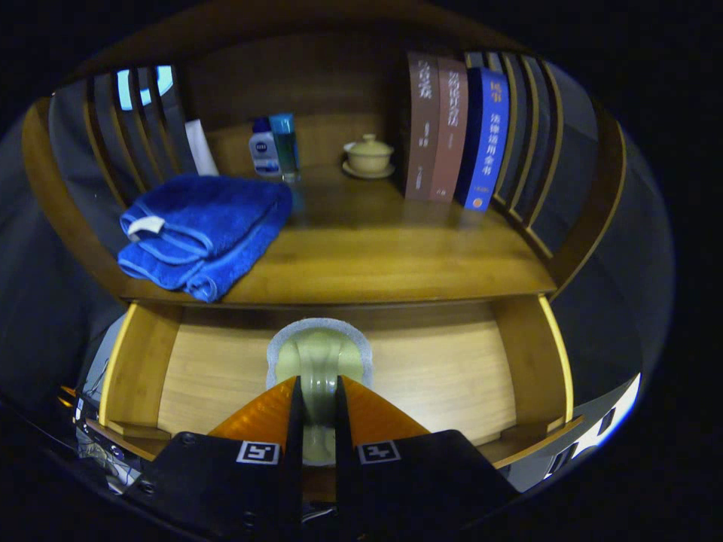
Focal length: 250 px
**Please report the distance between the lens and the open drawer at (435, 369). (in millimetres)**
283 millimeters

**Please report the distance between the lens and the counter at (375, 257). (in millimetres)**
253 millimeters

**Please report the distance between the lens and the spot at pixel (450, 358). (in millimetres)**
293 millimeters

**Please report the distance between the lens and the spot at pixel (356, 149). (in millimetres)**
341 millimeters

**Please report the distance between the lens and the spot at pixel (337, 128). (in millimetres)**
374 millimeters

